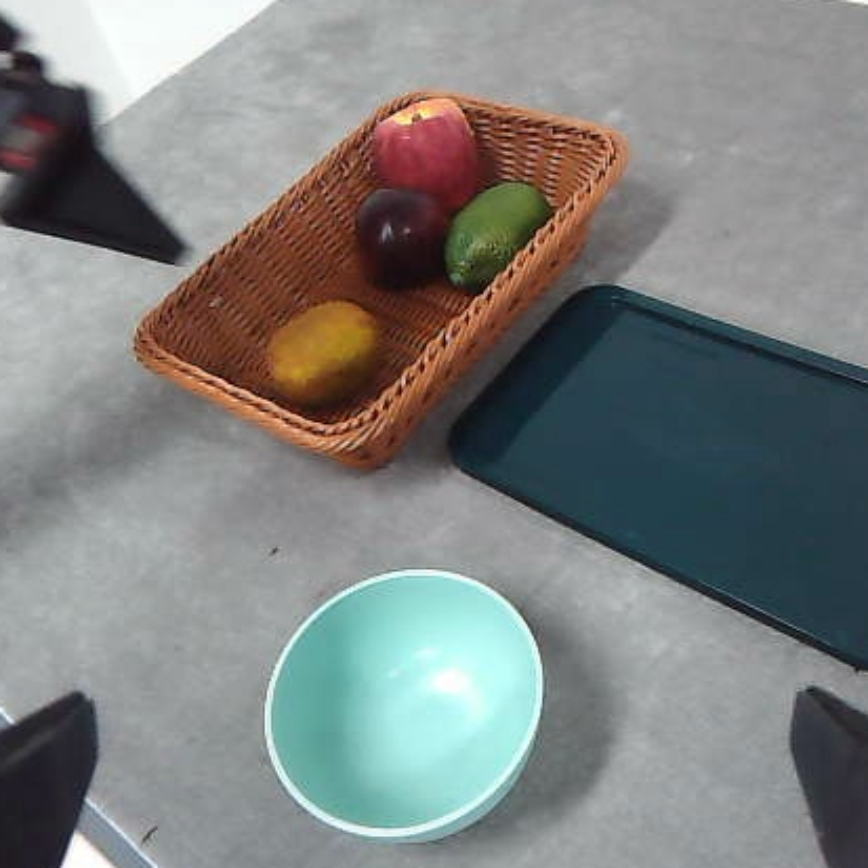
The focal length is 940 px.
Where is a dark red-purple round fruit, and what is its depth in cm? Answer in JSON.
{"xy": [402, 232], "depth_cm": 57.5}
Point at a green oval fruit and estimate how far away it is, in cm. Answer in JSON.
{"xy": [494, 232], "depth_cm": 56.2}
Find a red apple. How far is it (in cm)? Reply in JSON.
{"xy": [427, 146], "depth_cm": 60.3}
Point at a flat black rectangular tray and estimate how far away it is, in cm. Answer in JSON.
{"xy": [742, 471], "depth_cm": 49.0}
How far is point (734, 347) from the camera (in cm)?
54.2
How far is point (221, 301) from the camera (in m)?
0.59
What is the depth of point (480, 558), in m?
0.49
